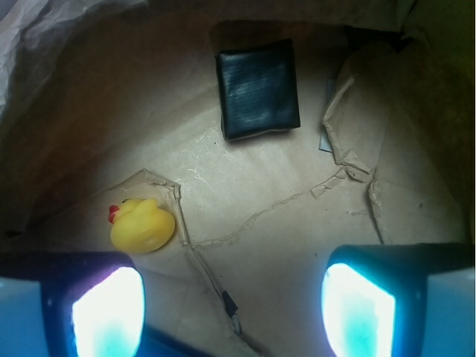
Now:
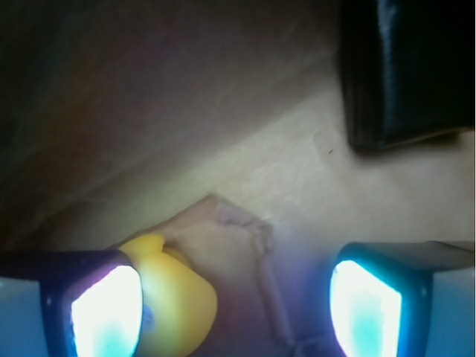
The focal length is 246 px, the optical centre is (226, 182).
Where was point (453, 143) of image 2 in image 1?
[287, 135]
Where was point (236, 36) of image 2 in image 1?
[154, 81]
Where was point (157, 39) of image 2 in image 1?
[109, 88]
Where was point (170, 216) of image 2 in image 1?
[123, 180]
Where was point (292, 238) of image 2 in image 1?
[191, 191]
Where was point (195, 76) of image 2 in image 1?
[133, 102]
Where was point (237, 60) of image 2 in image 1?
[157, 92]
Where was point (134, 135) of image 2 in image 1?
[101, 136]
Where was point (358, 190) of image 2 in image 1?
[229, 164]
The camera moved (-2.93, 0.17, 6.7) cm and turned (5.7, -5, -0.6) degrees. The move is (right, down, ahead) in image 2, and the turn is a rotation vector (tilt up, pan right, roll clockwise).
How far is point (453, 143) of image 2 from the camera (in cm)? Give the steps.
Match in image 1: (287, 135)
Lens distortion: too large to triangulate
Depth by eye ≈ 8.0 cm
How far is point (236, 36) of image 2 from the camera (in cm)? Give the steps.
Match in image 1: (154, 81)
Lens distortion: small
Without the rotation = (154, 81) rotated by (-5.7, 5, 0.6) degrees = (180, 110)
Parallax in y = 110 - 36 = 74 px
Pixels from centre = 110 - 182 = -72 px
Depth = (focal length · move down - pixels from centre · move ahead) / parallax = (246 · 0.17 - (-72) · 6.7) / 74 = (41.82 - (-482.4)) / 74 = 524.22 / 74 = 7.1 cm
